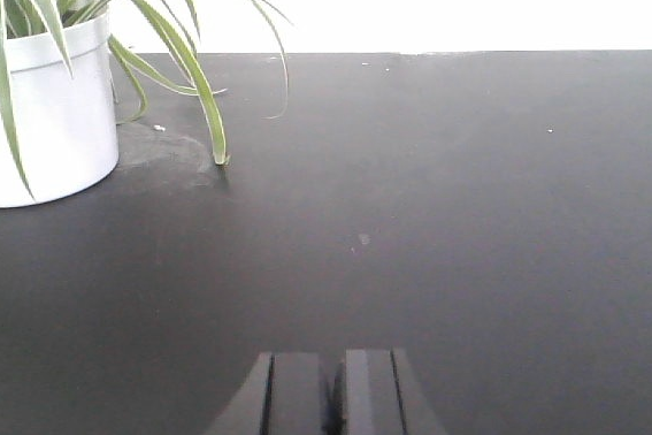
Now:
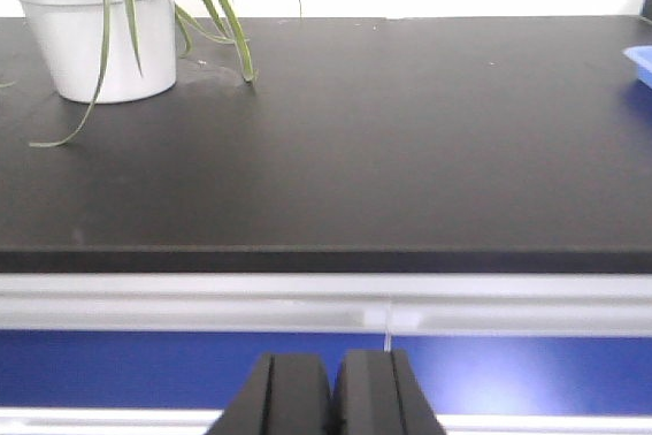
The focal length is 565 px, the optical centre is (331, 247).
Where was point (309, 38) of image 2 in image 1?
[304, 86]
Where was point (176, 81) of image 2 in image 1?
[118, 164]
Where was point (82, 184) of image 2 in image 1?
out of view
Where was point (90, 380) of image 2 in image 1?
out of view
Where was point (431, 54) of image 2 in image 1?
[465, 113]
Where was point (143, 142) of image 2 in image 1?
[45, 294]
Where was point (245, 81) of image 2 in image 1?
[215, 164]
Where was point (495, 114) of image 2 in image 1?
[578, 231]
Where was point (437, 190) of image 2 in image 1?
[524, 425]
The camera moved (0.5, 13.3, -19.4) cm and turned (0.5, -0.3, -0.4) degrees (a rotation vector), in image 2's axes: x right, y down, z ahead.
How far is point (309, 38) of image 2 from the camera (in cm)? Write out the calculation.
In image 1: (304, 86)
Lens distortion: small
With the camera's turn undone = (304, 86) rotated by (-0.5, 0.3, 0.4) degrees = (308, 91)
Shift in y = 91 - 38 = 53 px
Pixels from centre = 91 - 247 = -156 px
Depth = (focal length * move down - pixels from centre * move ahead) / shift = (565 * 13.3 - (-156) * (-19.4)) / 53 = (7514.5 - 3026.4) / 53 = 4488.1 / 53 = 84.7 cm
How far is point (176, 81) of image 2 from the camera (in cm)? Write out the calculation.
In image 1: (118, 164)
Lens distortion: small
With the camera's turn undone = (118, 164) rotated by (-0.5, 0.3, 0.4) degrees = (122, 168)
Shift in y = 168 - 81 = 87 px
Pixels from centre = 168 - 247 = -79 px
Depth = (focal length * move down - pixels from centre * move ahead) / shift = (565 * 13.3 - (-79) * (-19.4)) / 87 = (7514.5 - 1532.6) / 87 = 5981.9 / 87 = 68.8 cm
